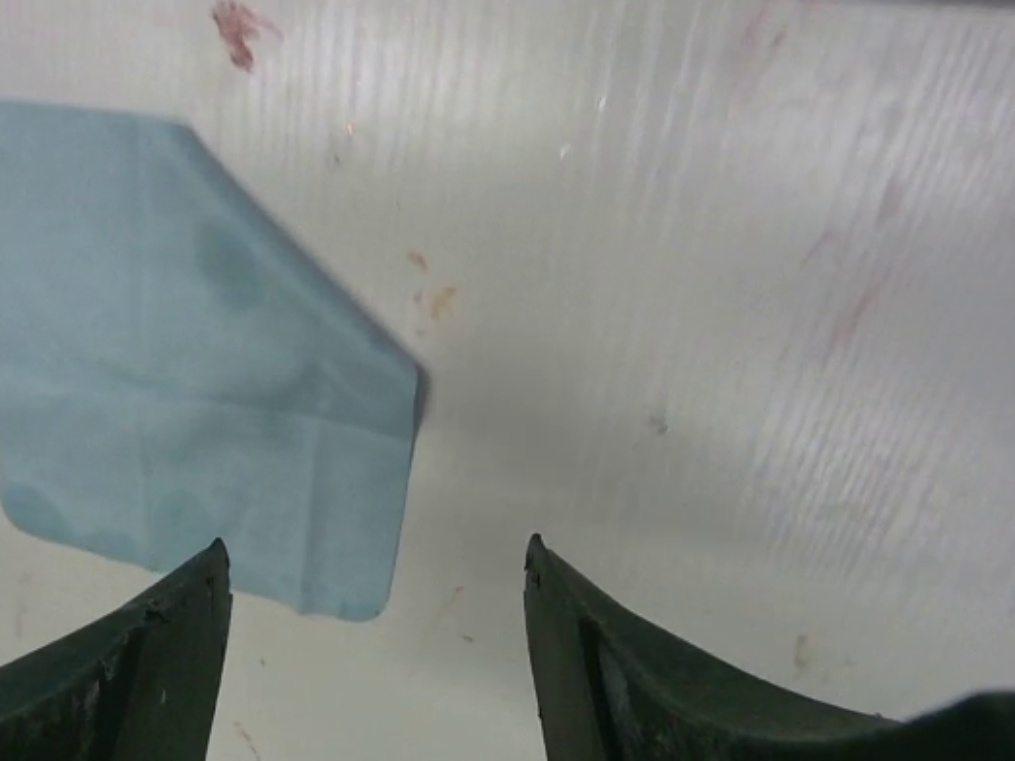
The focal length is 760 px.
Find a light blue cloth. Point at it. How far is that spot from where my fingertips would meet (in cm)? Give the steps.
Where the fingertips would meet: at (375, 567), depth ≈ 14.9 cm
Light blue cloth: at (189, 393), depth ≈ 22.0 cm
Forward = object depth - fingertip depth = 22.0 - 14.9 = 7.1 cm
Right of the fingertips ≈ -5.7 cm
Down from the fingertips ≈ -4.1 cm
Distance = √(forward² + right² + down²) = √(7.1² + (-5.7)² + (-4.1)²) = 10.0 cm
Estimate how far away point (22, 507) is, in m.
0.252
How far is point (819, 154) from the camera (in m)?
0.159
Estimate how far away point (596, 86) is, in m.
0.166
